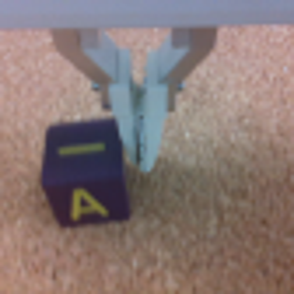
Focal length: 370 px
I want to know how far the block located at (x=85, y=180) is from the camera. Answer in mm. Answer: Approx. 151mm.
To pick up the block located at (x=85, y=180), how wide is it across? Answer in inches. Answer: Approx. 1.2in.
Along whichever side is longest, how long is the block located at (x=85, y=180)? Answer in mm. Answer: Approx. 47mm.
